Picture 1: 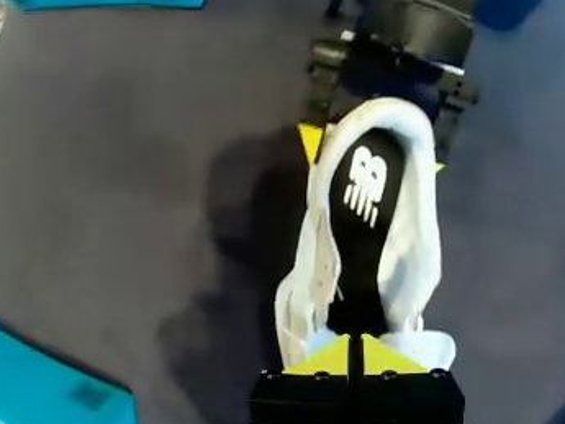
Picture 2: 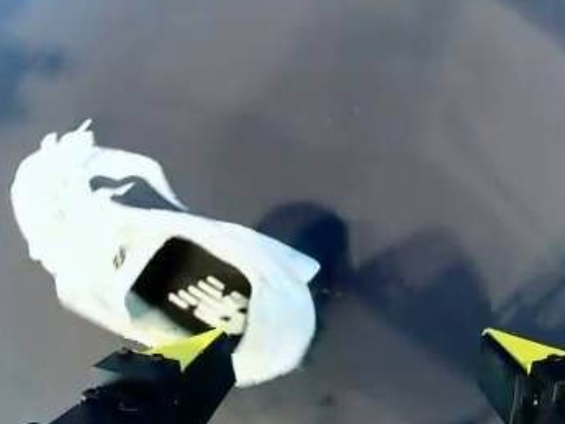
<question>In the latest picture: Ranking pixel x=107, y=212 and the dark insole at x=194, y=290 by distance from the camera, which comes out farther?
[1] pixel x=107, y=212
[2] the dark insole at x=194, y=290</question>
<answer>[2]</answer>
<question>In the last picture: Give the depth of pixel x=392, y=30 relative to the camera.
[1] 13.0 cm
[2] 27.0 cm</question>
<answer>[2]</answer>
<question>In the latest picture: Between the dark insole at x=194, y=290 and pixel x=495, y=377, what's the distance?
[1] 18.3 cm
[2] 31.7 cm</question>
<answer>[1]</answer>
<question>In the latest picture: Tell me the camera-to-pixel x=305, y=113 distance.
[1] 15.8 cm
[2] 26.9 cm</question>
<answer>[2]</answer>
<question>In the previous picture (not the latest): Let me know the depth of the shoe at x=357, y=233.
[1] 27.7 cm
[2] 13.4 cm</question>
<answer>[1]</answer>
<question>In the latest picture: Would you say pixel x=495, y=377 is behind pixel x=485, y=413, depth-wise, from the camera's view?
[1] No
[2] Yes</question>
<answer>[1]</answer>
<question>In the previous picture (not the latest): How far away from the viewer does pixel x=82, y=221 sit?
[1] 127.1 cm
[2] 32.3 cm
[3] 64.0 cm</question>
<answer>[2]</answer>
